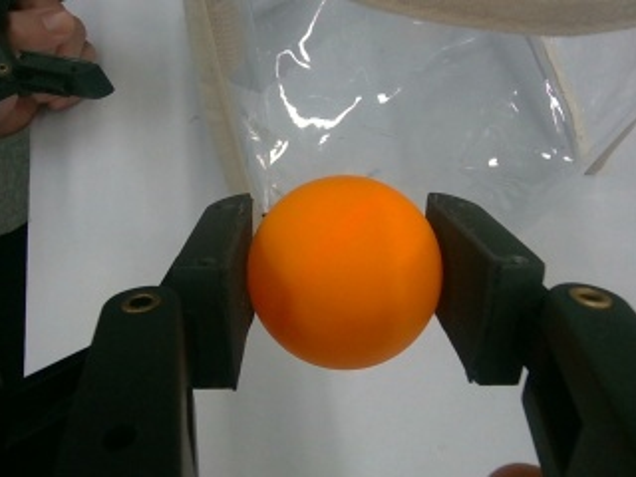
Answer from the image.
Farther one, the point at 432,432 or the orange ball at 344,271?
the point at 432,432
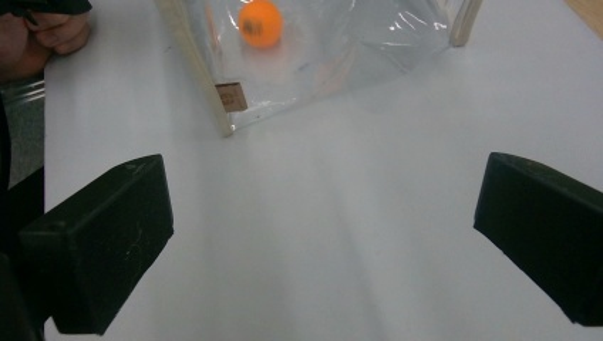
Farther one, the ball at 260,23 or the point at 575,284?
the ball at 260,23
